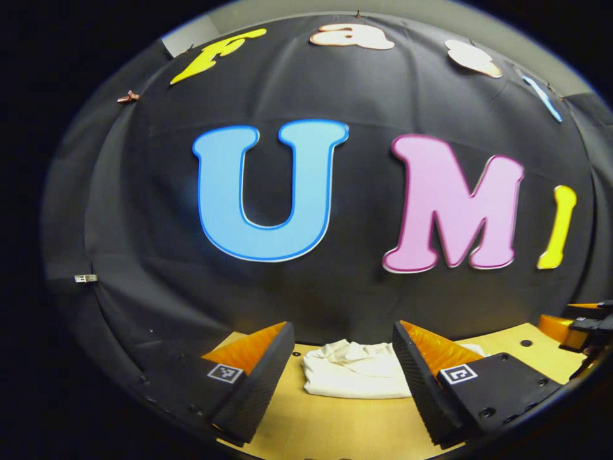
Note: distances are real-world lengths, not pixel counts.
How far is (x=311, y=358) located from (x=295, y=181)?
0.495 metres

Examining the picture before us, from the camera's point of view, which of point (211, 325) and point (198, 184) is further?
point (211, 325)

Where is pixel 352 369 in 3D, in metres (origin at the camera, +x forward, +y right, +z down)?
(0.406, 0.098, 0.413)

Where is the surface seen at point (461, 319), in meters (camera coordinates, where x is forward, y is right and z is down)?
(0.369, 0.393, 0.271)

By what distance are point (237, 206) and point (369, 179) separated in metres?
0.264

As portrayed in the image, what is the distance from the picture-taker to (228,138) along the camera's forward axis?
38.0cm

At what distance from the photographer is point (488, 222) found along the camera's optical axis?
29.5 cm

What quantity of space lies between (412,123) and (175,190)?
0.566m

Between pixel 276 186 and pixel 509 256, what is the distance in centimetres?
55.2

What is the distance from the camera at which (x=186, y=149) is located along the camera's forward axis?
41.0 cm

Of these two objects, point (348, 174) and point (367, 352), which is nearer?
point (348, 174)

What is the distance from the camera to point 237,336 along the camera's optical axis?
22.97 inches

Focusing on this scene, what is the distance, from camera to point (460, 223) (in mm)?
312

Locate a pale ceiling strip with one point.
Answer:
(383, 7)

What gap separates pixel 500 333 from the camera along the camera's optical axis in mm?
369

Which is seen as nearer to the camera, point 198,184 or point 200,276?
point 198,184

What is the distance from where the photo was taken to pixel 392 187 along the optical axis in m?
0.336

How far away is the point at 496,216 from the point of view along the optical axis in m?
0.287
